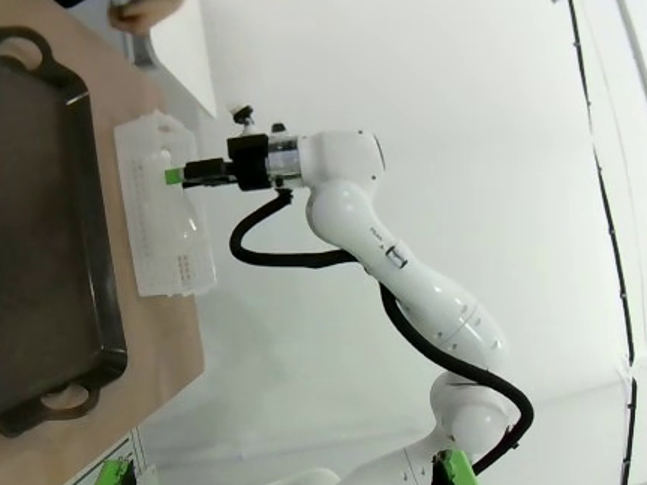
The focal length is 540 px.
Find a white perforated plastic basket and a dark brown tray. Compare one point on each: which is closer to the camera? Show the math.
White perforated plastic basket: at (172, 258), depth ~ 80.4 cm
Dark brown tray: at (23, 186), depth ~ 52.2 cm
Compare the depths: 52.2 < 80.4
Closer: dark brown tray
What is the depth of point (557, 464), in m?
1.72
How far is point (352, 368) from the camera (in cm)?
183.8
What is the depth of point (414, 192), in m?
1.65
